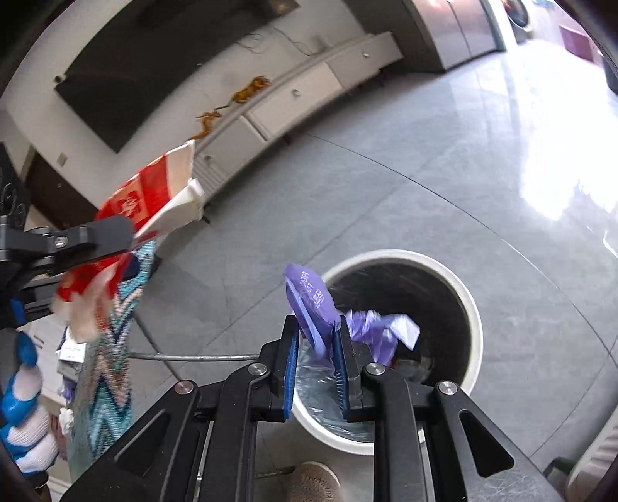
(1) What's the camera's distance to the spot @ (x=473, y=321)?
Solution: About 18.9 cm.
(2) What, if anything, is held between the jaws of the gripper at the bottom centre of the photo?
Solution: A purple wrapper
(3) Say the depth of the point at (x=459, y=239).
Solution: 50.8 cm, roughly.
(4) How far off is the point at (x=192, y=311) from the spot @ (x=473, y=321)?
Solution: It's about 107.4 cm.
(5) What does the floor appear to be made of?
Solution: Glossy grey tiles
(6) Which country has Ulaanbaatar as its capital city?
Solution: Ulaanbaatar is the capital city of Mongolia.
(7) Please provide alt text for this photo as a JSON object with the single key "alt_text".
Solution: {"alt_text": "A black gripper holds a purple wrapper above a round, white-rimmed bin on a grey tiled floor, with a television and a low cabinet in the background."}
(8) Is the point at (x=192, y=311) nearer to the camera than the point at (x=308, y=144), or the other way round?
Solution: The point at (x=192, y=311) is nearer.
